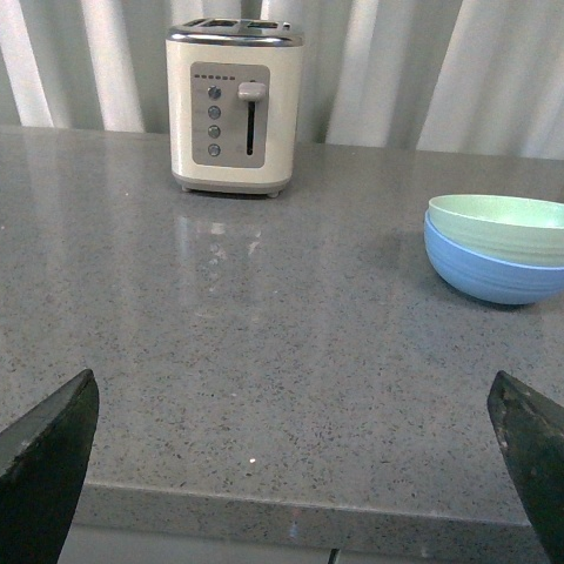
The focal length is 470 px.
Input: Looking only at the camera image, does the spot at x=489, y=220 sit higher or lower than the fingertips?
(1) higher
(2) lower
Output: (1) higher
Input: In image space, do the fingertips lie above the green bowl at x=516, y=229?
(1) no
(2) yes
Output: (1) no
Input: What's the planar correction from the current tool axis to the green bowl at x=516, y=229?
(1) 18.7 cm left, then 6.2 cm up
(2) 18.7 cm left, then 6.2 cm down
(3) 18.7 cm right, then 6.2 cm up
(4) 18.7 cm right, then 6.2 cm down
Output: (4) 18.7 cm right, then 6.2 cm down
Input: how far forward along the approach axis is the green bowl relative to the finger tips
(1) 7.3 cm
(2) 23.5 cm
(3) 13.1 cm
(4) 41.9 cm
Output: (2) 23.5 cm
